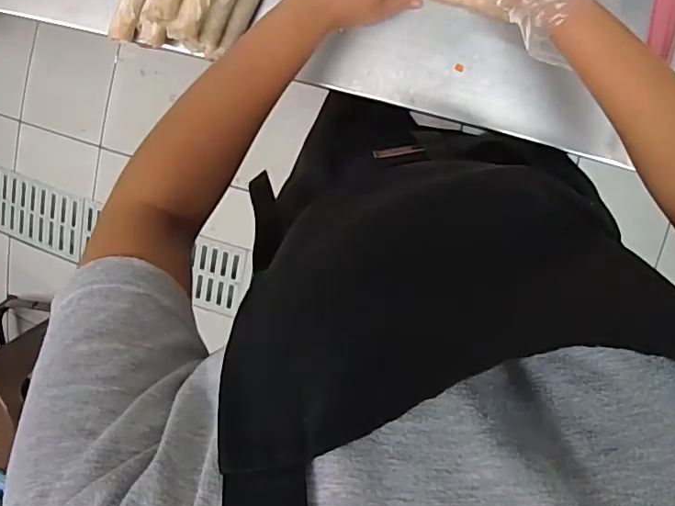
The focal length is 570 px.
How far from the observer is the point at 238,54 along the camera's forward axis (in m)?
0.401

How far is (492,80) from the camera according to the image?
1.710 feet

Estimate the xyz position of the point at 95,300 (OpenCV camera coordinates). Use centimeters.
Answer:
(-12.8, 2.9, 27.9)

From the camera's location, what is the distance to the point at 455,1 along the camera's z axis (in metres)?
0.478

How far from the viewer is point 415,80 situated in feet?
1.713

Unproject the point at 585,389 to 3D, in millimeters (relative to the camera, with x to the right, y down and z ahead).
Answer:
(95, 57, 205)

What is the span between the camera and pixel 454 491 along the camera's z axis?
0.175m

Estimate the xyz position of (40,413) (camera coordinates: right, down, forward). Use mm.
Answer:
(-130, 73, 215)

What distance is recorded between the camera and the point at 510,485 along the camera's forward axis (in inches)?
6.75

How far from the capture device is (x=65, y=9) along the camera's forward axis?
0.556 metres

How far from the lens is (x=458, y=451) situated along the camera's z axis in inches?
7.33

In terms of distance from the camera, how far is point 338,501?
17.4 centimetres
